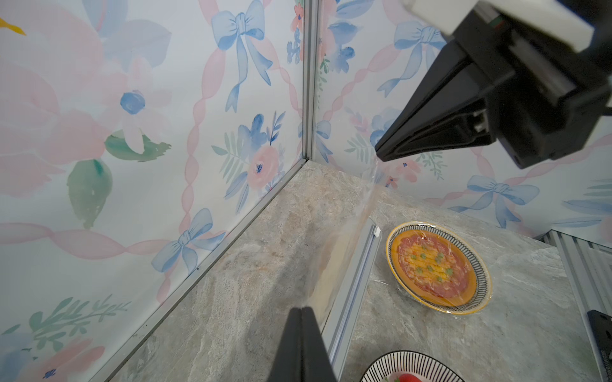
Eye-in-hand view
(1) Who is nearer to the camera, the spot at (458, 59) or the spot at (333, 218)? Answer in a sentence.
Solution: Of the spot at (333, 218) and the spot at (458, 59), the one nearer the lens is the spot at (458, 59).
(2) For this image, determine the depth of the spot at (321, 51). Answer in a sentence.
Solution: Looking through the camera, the spot at (321, 51) is about 24.3 inches away.
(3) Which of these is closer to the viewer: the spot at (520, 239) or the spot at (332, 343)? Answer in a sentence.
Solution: In the comparison between the spot at (520, 239) and the spot at (332, 343), the closer to the camera is the spot at (332, 343).
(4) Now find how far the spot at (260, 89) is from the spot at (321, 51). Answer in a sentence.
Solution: The vector from the spot at (321, 51) to the spot at (260, 89) has a length of 9.5 inches.
